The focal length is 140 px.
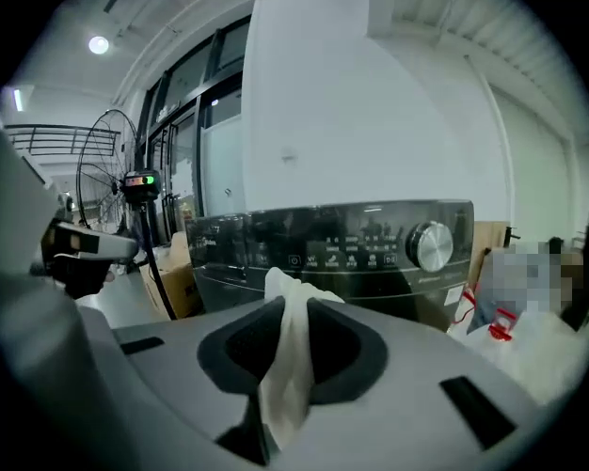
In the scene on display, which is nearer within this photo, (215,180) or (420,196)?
(420,196)

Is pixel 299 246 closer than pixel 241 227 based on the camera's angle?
Yes

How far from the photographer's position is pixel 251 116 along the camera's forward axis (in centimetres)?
90.4

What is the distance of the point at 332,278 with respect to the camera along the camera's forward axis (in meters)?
0.17

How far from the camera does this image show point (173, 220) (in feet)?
6.25

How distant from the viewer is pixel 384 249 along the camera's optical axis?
0.15 meters

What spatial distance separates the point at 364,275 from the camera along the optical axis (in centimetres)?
16.2

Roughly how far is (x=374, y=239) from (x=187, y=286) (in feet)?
4.37

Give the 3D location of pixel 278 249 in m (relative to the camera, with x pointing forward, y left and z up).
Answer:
(0.201, 0.023, -0.020)

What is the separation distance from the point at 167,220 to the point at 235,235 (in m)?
2.63

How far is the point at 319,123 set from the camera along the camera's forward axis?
2.623ft

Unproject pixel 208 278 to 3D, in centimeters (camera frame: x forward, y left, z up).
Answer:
(29.9, 20.1, -10.2)

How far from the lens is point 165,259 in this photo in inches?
45.29

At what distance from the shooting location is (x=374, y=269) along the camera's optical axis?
0.16 m

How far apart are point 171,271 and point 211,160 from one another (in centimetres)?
137.3

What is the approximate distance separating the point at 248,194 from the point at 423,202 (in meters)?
1.08

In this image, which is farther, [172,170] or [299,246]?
[172,170]

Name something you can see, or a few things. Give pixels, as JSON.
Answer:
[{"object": "cloth", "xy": [288, 366]}]
